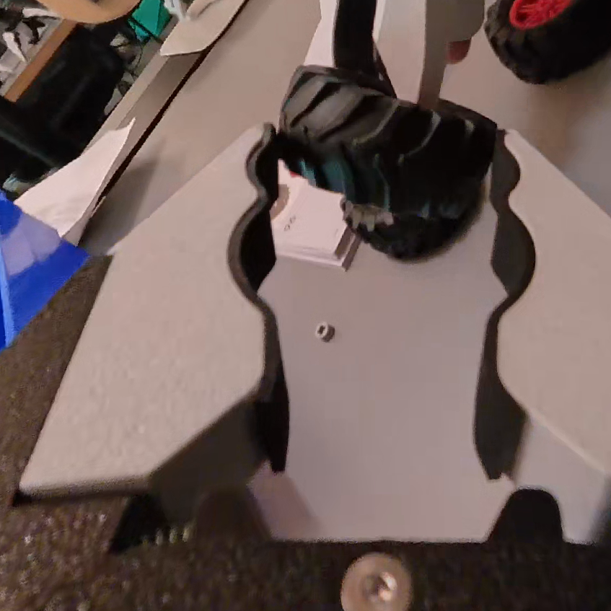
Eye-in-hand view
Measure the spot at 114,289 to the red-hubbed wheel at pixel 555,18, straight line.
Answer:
8in
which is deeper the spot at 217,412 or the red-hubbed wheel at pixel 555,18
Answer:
The red-hubbed wheel at pixel 555,18
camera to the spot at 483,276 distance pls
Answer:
8in
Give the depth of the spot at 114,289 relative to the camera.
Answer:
4in
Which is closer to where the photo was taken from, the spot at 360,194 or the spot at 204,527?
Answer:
The spot at 204,527
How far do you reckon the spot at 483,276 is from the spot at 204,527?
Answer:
7in
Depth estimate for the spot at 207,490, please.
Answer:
3in
